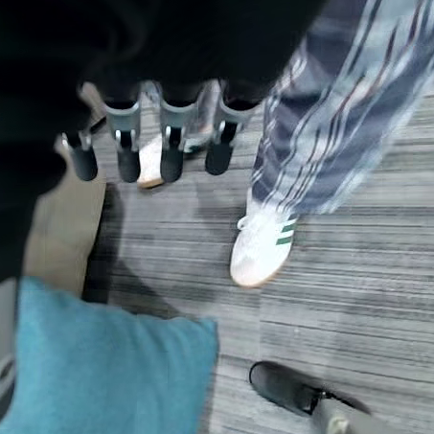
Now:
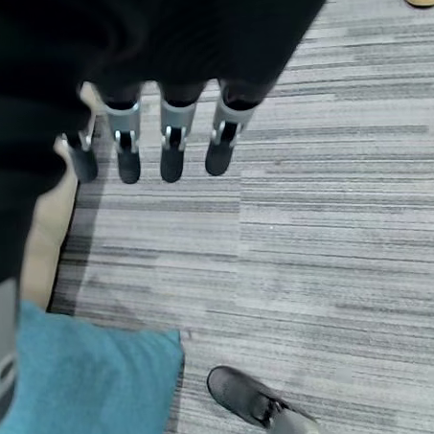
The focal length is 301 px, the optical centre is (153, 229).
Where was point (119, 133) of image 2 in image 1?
on the gripper
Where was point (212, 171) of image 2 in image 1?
on the gripper
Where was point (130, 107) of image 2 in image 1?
on the gripper
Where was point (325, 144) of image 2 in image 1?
[359, 229]
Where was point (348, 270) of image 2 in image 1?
[386, 393]
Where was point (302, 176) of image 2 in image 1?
[331, 269]
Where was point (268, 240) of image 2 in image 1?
[292, 347]
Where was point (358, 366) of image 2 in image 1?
out of view
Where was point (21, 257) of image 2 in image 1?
on the gripper
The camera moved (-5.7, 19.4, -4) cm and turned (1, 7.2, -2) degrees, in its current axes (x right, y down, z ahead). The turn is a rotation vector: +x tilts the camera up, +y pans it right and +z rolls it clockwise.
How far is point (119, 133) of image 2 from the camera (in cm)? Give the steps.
Match in image 1: it moves with the camera, so can't triangulate
Estimated depth ~ 15.3 cm
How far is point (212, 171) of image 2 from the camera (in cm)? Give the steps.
Match in image 1: it moves with the camera, so can't triangulate
Estimated depth ~ 17.2 cm
